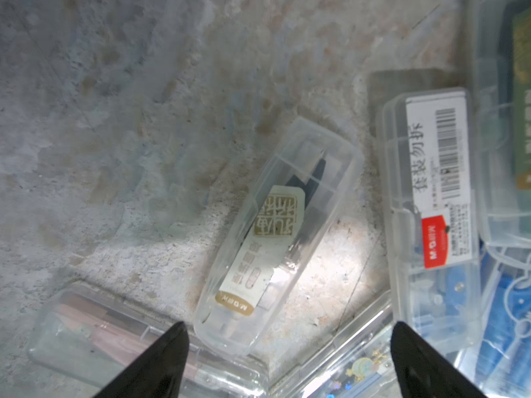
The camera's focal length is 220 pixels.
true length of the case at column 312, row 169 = 14.9 cm.
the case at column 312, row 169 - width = 5.0 cm.
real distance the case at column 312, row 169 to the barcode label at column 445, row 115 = 6.7 cm.
